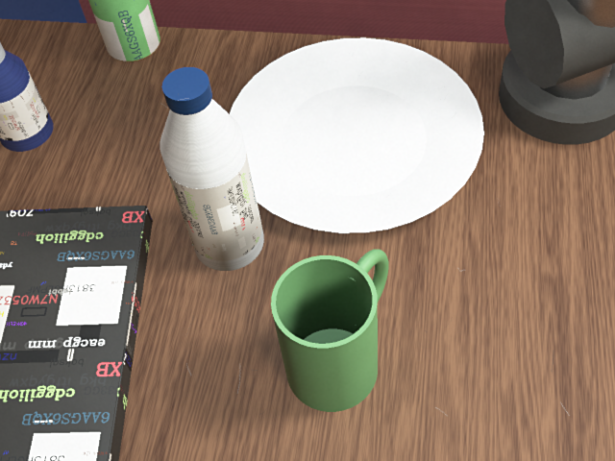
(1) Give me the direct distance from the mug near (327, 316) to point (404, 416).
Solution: 8.9 centimeters
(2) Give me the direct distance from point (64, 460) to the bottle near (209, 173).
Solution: 21.6 centimeters
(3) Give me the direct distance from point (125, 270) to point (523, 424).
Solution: 31.6 centimeters
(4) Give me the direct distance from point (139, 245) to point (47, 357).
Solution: 11.1 centimeters
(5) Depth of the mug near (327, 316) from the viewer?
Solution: 59.3 centimeters
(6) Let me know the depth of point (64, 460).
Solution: 54.8 centimeters
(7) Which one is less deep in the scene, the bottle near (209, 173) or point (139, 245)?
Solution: The bottle near (209, 173)
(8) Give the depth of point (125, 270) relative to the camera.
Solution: 63.1 centimeters
